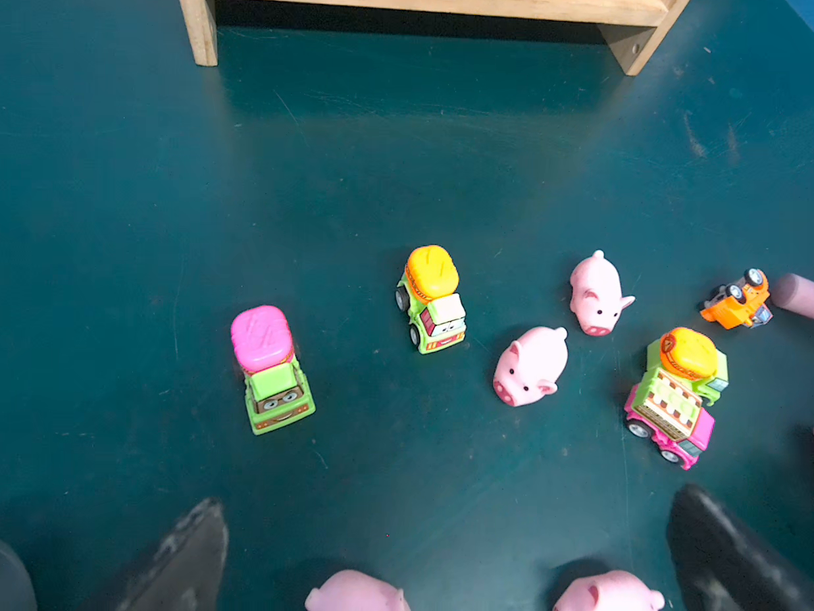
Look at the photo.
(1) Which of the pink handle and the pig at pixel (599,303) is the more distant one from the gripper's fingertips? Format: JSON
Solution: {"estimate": "pink handle"}
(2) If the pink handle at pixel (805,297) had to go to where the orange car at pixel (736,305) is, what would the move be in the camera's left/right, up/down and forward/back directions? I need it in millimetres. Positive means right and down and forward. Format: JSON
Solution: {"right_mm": -69, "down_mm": 4, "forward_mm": -24}
